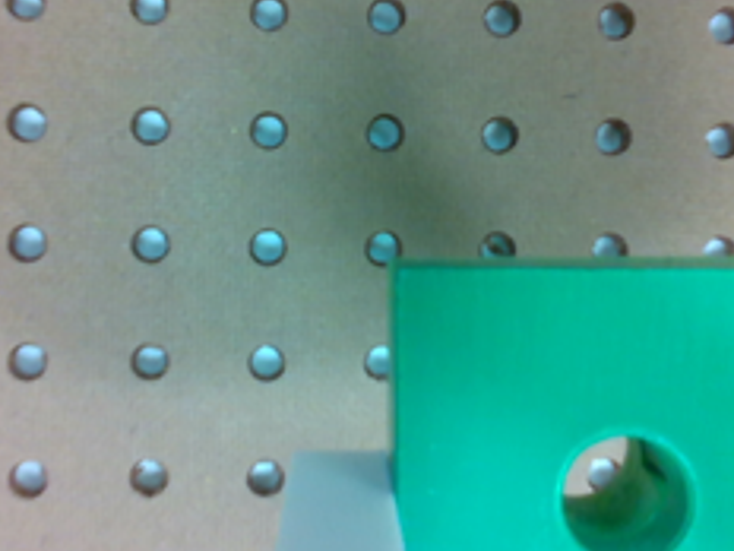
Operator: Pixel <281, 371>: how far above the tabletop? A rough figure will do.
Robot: ~0.00 m
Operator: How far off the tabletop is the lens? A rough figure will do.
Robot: ~0.21 m
